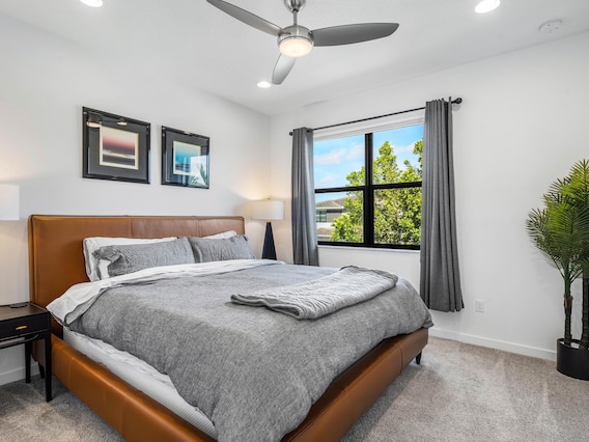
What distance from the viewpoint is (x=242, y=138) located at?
14.6 ft

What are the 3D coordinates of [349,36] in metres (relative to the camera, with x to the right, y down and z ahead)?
(0.35, -1.17, 2.21)

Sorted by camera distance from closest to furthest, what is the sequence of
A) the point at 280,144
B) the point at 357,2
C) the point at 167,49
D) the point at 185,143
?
the point at 357,2 → the point at 167,49 → the point at 185,143 → the point at 280,144

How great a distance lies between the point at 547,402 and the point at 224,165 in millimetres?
3668

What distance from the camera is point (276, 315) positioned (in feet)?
5.22

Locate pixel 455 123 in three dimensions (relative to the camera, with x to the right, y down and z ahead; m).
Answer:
(1.57, -0.95, 3.42)

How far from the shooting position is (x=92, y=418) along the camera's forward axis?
1993 millimetres

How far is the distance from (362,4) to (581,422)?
9.65 ft

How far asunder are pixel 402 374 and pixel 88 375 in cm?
214

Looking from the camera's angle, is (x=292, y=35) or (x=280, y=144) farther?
(x=280, y=144)

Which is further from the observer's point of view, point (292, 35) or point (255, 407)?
point (292, 35)

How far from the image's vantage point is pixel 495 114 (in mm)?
3234

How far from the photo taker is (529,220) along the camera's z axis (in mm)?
3047

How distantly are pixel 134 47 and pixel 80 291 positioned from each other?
2.08 m

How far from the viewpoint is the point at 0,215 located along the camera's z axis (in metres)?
2.05

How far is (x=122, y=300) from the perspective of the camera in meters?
2.00

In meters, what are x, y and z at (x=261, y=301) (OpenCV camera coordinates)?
(-0.16, 0.40, 1.70)

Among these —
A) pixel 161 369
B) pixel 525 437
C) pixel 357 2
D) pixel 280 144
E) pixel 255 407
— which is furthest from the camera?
pixel 280 144

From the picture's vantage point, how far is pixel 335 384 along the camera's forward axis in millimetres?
1713

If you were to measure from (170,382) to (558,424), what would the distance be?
7.11ft

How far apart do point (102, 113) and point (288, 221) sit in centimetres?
256

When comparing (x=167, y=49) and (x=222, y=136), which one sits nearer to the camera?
(x=167, y=49)

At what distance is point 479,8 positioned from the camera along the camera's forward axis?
8.09 feet
